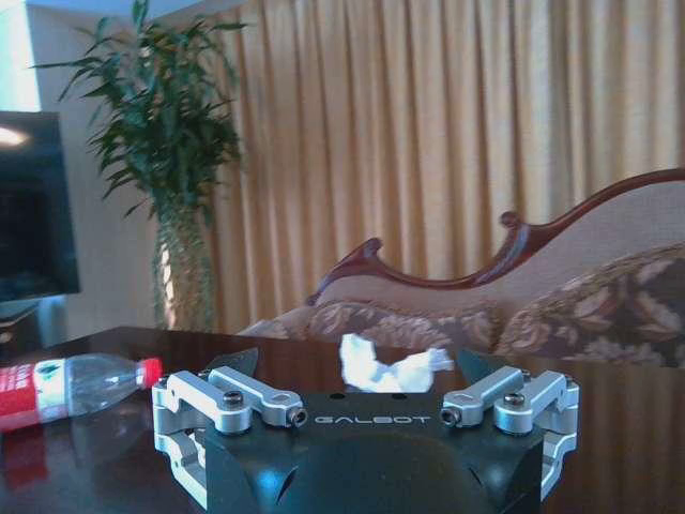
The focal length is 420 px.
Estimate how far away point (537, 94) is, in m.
1.952
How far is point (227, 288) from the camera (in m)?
2.899
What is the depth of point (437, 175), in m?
2.221
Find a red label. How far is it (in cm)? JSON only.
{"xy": [17, 390], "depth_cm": 39.0}
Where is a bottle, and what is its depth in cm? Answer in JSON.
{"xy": [44, 391], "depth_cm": 39.9}
